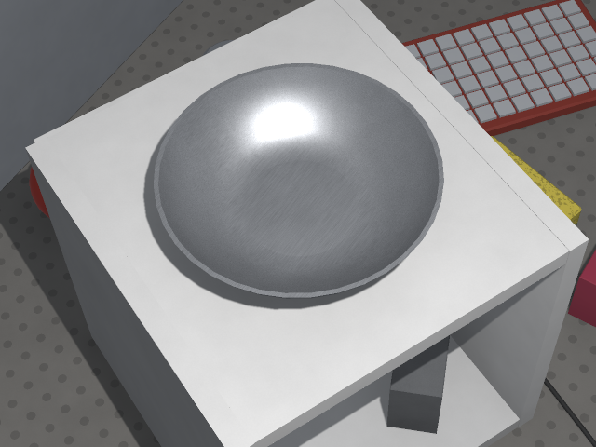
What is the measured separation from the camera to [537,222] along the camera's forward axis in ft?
2.502

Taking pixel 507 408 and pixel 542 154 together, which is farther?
pixel 542 154

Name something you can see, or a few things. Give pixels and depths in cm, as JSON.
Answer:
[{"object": "bowl", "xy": [298, 181], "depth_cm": 78.1}]

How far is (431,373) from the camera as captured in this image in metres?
0.905

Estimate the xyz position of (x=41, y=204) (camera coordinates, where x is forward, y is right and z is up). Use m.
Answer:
(1.049, -0.223, 0.017)

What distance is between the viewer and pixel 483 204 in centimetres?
77.1

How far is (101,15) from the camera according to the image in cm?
141.4

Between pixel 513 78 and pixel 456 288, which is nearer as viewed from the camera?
pixel 456 288

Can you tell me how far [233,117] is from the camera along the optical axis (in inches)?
31.03

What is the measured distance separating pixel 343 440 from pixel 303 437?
0.104 feet

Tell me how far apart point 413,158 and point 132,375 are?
28.6 centimetres

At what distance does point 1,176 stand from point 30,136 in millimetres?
58

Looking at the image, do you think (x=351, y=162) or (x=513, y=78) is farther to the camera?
(x=513, y=78)

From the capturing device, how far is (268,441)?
2.279 feet

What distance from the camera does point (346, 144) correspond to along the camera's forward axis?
0.790 metres

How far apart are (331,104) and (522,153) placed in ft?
1.237

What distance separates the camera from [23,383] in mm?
1001

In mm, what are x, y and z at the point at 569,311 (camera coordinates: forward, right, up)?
(1020, 229, -74)
